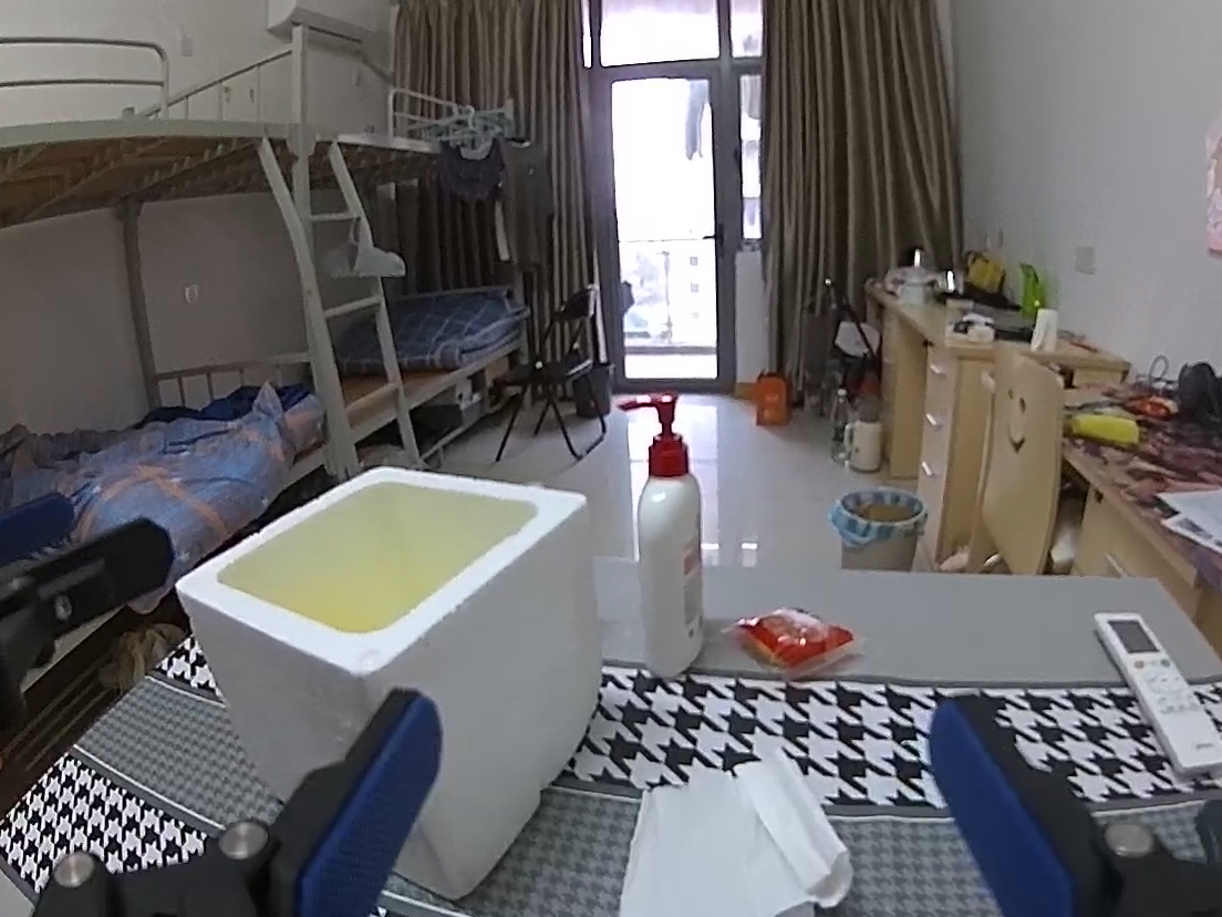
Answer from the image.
<question>Does the red snack packet measure over 0.051 meters across?</question>
<answer>yes</answer>
<question>Horizontally, relative to the white remote, is the red snack packet left or right in the picture?</question>
<answer>left</answer>
